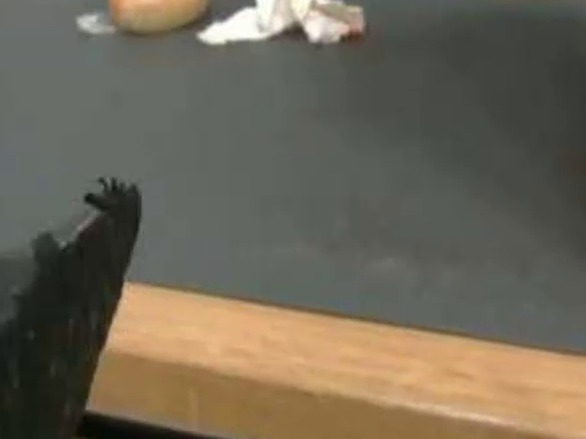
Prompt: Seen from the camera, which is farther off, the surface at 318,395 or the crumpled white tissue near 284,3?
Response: The crumpled white tissue near 284,3

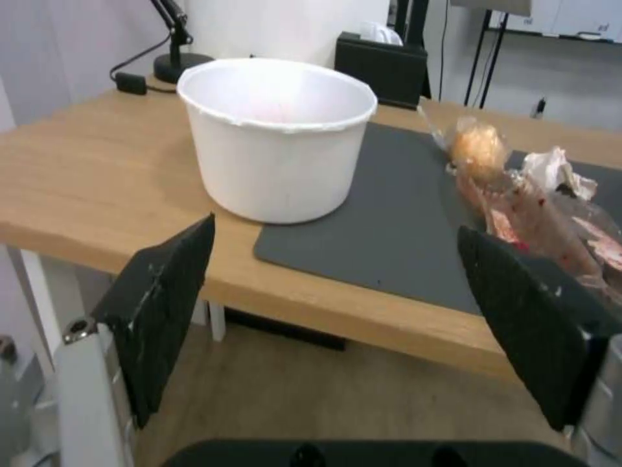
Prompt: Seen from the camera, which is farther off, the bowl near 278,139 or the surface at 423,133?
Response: The surface at 423,133

